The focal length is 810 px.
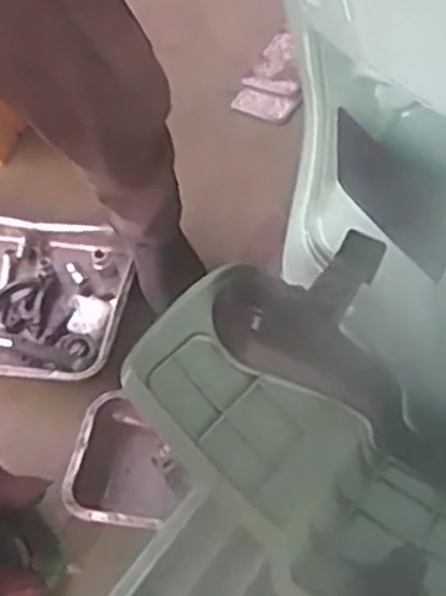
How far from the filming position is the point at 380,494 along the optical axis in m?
0.460

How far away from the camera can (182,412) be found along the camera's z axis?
1.400 feet

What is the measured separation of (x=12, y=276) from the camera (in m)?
1.345

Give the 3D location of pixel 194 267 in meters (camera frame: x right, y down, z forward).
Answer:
(-0.041, -0.045, 1.251)

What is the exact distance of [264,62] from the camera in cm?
164.5

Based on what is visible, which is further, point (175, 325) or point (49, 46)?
point (49, 46)

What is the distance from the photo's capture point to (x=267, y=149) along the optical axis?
1.540 meters

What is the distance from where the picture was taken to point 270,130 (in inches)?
61.21

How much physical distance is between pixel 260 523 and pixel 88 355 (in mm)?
857

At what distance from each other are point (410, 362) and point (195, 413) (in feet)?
0.693

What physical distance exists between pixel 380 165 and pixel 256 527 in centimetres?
27.8

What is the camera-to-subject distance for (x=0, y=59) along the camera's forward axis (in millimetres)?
651

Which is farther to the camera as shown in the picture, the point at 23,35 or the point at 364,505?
the point at 23,35

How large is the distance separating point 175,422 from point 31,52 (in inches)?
14.57

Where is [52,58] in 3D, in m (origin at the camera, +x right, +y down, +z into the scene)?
(-0.132, -0.188, 0.668)

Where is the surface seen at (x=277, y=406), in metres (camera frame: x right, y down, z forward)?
(0.031, 0.061, 0.458)

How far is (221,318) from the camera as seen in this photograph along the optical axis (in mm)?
485

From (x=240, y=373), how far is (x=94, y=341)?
0.803 metres

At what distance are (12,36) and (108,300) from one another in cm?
67.5

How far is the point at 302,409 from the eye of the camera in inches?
18.32

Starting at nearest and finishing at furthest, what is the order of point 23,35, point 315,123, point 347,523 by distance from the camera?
point 347,523
point 315,123
point 23,35

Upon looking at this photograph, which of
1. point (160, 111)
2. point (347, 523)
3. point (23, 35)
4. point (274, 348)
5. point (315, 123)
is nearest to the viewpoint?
point (347, 523)
